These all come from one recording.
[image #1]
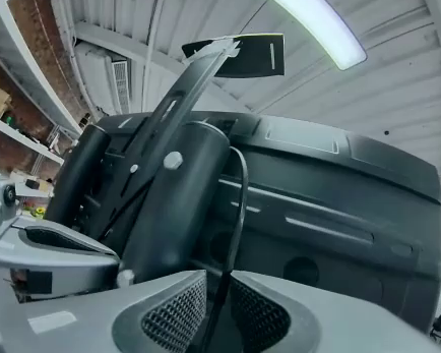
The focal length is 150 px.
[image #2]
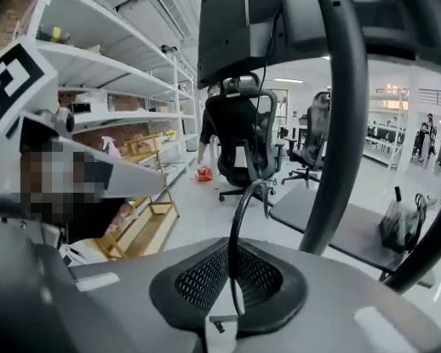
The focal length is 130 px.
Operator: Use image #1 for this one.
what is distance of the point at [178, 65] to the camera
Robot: 54 in
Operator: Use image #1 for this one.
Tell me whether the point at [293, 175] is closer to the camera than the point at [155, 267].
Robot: no
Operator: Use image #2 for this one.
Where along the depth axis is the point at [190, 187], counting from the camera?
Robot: 75 in
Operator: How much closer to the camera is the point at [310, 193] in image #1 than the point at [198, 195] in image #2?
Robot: 60 in
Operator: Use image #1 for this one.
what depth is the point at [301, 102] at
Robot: 55 in
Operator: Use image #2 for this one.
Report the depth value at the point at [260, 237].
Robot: 44 in
